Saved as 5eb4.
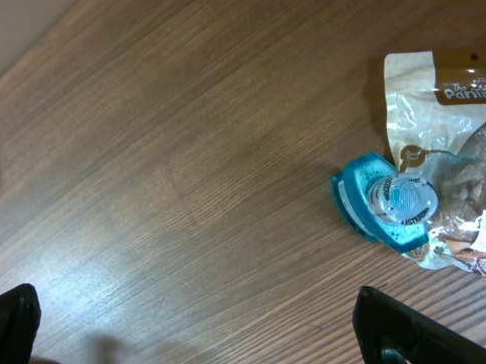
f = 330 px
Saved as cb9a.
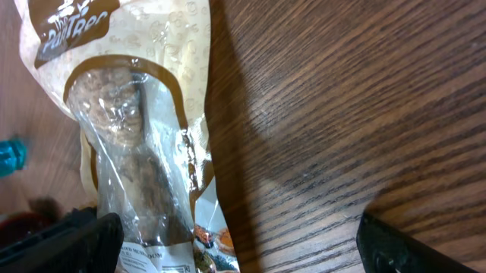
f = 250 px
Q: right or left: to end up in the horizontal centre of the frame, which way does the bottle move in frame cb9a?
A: right
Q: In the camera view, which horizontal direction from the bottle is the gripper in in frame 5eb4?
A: left
